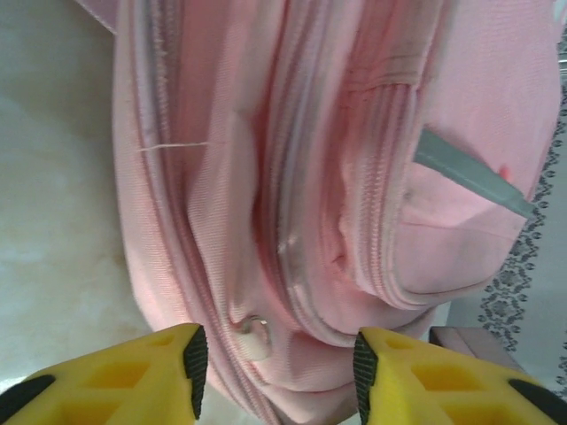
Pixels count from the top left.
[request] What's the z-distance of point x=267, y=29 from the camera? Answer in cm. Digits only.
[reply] 9.1
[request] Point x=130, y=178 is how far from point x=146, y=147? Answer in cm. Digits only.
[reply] 1.4
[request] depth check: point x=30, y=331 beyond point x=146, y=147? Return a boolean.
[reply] true
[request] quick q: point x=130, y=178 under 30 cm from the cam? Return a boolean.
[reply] true
